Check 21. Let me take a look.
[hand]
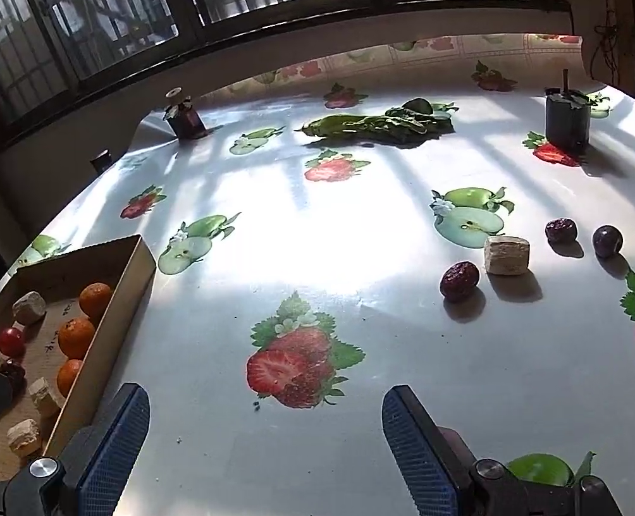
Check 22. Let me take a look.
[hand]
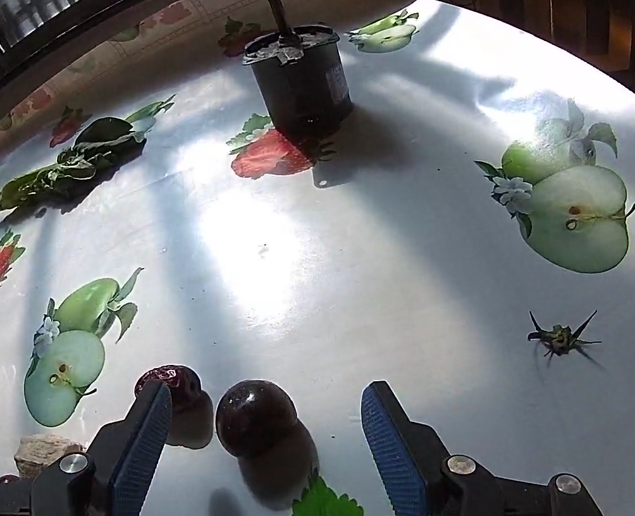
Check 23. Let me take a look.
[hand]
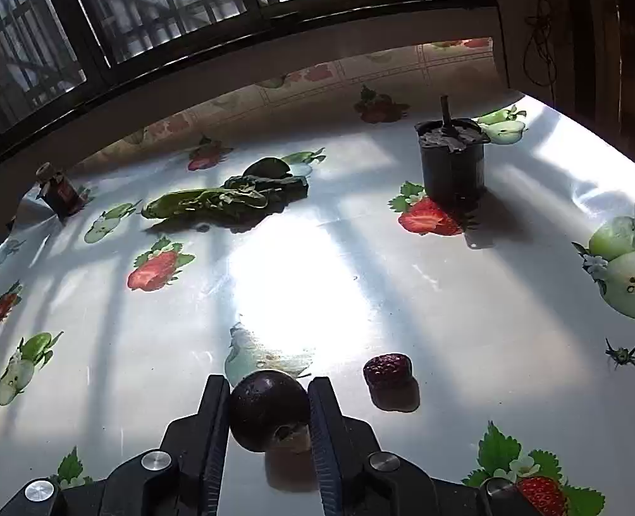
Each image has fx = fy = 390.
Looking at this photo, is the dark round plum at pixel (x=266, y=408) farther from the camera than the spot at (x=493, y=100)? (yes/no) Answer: No.
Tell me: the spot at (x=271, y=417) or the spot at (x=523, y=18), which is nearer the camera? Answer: The spot at (x=271, y=417).
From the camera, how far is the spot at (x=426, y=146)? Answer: 309 millimetres.
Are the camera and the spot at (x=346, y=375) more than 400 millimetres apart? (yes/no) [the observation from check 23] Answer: No.
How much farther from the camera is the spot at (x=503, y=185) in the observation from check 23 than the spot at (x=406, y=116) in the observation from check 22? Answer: 100 millimetres.
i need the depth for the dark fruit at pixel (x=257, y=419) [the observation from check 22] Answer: 109 millimetres.
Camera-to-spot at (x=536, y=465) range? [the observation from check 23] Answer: 149 millimetres.
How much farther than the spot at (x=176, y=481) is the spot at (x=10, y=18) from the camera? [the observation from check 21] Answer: 945 millimetres.
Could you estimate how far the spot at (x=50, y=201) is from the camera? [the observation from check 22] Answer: 297 millimetres.
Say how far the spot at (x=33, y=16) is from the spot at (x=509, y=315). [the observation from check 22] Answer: 1471 millimetres.
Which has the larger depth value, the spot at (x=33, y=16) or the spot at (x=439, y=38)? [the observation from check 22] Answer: The spot at (x=33, y=16).
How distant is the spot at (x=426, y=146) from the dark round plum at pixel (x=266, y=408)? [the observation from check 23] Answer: 266 millimetres.
